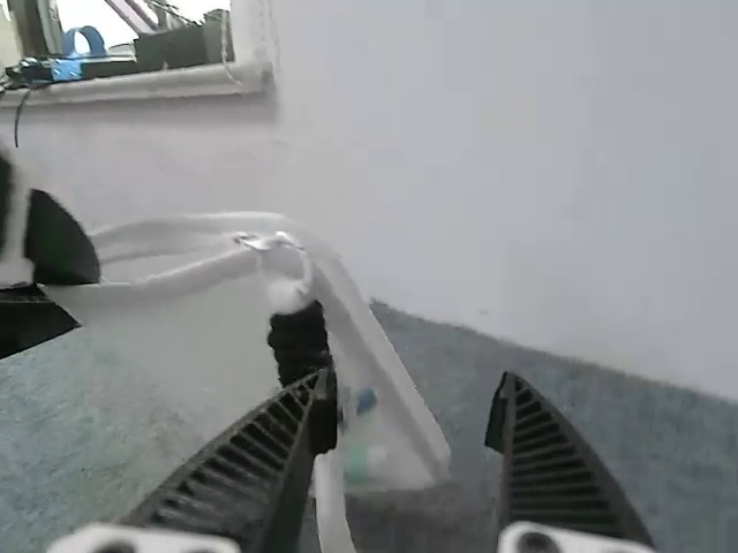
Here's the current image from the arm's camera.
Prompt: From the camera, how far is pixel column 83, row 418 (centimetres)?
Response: 41.8 centimeters

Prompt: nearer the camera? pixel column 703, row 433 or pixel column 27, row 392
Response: pixel column 703, row 433

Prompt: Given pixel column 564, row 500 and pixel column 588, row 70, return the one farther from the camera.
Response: pixel column 588, row 70

